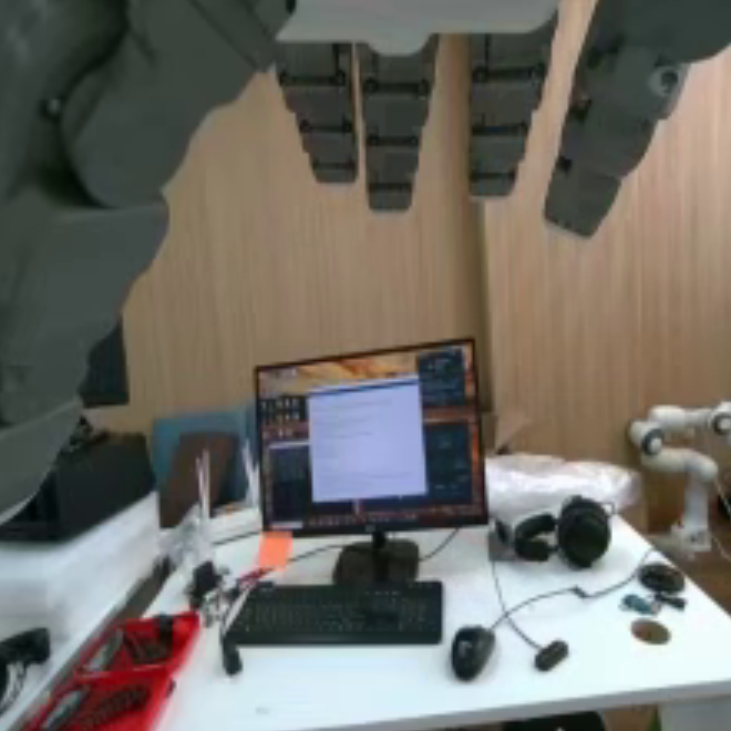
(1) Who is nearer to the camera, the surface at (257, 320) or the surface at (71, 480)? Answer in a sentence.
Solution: The surface at (71, 480) is in front.
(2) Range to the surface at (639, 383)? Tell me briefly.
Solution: Close to 8.1ft.
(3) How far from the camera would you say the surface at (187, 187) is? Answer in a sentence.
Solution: I'd say 8.6ft.
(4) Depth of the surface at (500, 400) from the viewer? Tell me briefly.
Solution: 8.1ft or so.
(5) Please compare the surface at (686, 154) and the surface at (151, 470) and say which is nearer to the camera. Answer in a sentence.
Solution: The surface at (151, 470) is closer to the camera.
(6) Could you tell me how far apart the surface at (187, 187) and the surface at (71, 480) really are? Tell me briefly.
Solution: roughly 6.1ft
